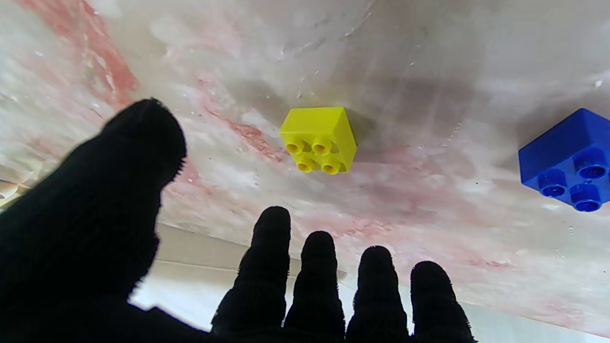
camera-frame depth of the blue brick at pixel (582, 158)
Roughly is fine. 11 cm
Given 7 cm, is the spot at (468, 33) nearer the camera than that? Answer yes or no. no
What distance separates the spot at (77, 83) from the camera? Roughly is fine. 22 cm
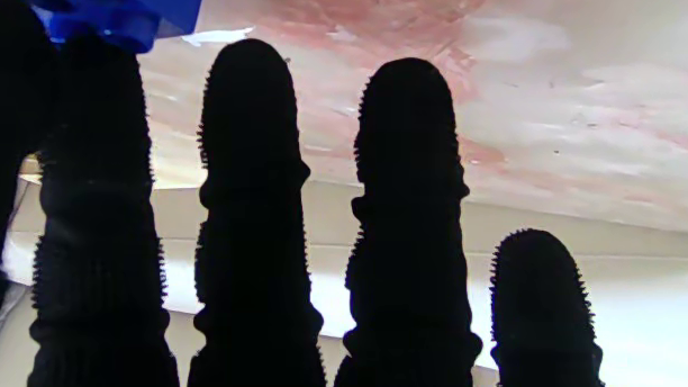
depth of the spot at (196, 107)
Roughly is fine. 36 cm
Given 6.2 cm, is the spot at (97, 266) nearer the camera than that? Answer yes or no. no
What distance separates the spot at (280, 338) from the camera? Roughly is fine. 12 cm
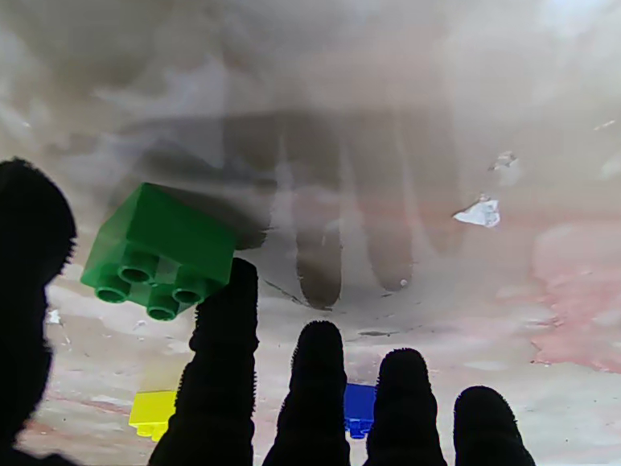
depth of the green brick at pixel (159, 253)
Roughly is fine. 11 cm
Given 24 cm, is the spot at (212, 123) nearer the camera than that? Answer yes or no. yes
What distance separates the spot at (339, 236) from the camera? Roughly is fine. 14 cm
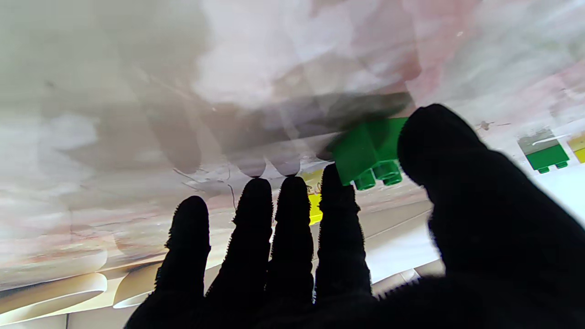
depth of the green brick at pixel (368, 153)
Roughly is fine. 11 cm
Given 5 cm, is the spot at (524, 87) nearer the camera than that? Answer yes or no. no
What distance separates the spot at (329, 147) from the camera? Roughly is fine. 12 cm
